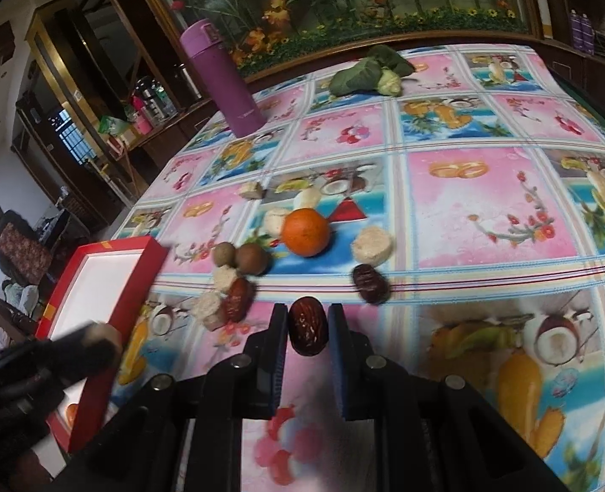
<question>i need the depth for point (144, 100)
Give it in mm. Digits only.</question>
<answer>1416</answer>
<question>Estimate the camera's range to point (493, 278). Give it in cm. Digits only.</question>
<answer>12.2</answer>
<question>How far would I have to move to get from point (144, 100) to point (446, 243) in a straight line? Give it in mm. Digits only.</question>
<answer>2063</answer>
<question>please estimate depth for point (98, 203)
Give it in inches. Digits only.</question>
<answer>113.3</answer>
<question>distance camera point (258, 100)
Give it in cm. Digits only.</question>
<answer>51.0</answer>
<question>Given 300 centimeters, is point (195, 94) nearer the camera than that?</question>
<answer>yep</answer>
